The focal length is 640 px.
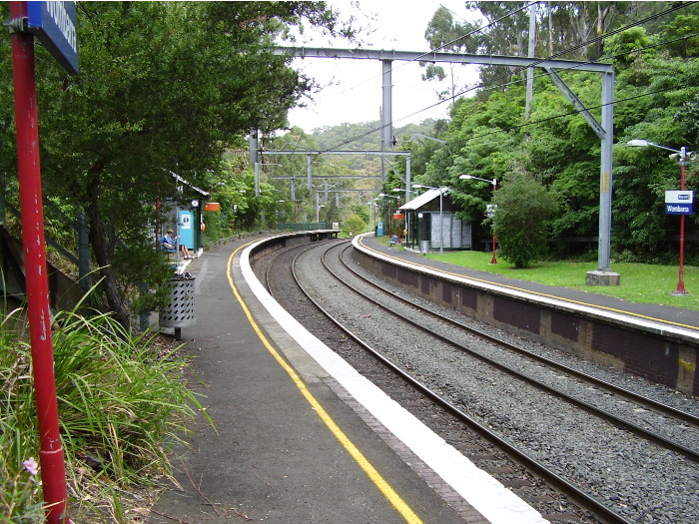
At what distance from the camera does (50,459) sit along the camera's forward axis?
10.9ft

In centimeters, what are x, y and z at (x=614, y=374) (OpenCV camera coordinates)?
(514, 219, 1244)

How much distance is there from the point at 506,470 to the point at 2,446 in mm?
5206

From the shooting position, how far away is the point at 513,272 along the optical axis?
2733 cm

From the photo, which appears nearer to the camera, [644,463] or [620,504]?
[620,504]

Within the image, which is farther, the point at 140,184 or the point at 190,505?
the point at 140,184

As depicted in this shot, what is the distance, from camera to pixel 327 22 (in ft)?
37.6

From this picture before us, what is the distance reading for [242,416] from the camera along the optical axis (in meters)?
6.78

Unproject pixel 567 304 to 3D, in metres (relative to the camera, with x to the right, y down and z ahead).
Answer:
(5.09, 1.00, 14.98)

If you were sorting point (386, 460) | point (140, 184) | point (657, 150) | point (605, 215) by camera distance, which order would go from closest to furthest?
point (386, 460), point (140, 184), point (605, 215), point (657, 150)

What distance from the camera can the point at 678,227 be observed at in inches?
1118

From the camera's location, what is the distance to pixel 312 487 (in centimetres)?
494

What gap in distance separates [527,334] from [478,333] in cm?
131

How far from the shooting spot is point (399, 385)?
1115cm

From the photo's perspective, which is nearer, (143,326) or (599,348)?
(143,326)

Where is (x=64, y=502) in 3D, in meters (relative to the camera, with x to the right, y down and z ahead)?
(-1.51, 1.28, 3.41)

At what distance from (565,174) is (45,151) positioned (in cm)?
2917

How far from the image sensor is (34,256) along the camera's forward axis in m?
3.07

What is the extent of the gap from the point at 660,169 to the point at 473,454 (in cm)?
2294

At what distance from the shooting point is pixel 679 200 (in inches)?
697

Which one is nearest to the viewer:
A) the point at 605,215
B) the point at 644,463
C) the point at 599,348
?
the point at 644,463

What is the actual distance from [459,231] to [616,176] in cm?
1466

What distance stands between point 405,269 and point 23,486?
80.4 ft
